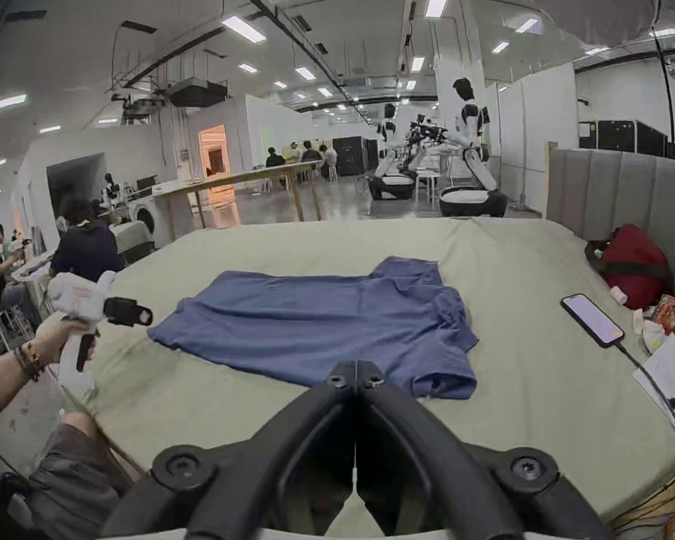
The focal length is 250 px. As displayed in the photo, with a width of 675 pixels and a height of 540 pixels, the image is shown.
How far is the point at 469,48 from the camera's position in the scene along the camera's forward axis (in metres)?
3.59

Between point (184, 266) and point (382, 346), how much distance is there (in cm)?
85.0

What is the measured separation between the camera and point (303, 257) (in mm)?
803

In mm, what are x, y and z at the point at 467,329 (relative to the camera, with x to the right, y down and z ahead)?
(219, 104, 381)

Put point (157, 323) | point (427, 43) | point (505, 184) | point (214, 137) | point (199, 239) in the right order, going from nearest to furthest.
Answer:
point (157, 323) < point (199, 239) < point (505, 184) < point (427, 43) < point (214, 137)

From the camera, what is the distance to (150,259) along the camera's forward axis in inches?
40.93

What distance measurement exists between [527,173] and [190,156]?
8.74 metres

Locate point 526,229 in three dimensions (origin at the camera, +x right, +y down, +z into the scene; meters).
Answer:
(0.747, -0.153, 0.797)

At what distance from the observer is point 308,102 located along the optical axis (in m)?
7.46

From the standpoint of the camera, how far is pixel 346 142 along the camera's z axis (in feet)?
24.50

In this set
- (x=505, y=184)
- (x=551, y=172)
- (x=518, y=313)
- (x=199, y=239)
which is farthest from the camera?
(x=505, y=184)

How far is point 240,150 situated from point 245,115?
1.02 m

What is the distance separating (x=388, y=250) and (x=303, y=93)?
906.7 centimetres

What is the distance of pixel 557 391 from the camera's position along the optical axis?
23.4cm

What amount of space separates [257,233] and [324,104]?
8192 mm

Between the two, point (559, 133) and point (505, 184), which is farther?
point (505, 184)

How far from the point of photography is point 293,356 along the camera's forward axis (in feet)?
1.30

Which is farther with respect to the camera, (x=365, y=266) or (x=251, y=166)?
(x=251, y=166)

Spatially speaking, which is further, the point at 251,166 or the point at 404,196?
the point at 251,166

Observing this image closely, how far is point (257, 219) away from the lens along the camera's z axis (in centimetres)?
400.6

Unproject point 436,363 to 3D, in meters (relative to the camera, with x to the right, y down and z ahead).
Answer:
(0.139, 0.135, 0.323)

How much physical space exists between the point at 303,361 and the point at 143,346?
1.240ft

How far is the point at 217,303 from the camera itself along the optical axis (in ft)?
1.87
